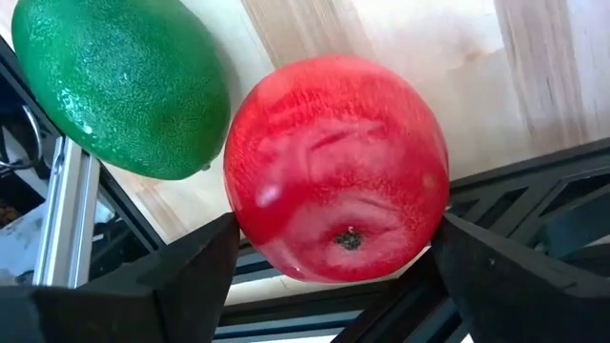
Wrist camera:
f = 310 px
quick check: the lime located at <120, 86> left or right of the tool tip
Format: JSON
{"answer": "left"}
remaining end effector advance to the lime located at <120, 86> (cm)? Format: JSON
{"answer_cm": 0.7}
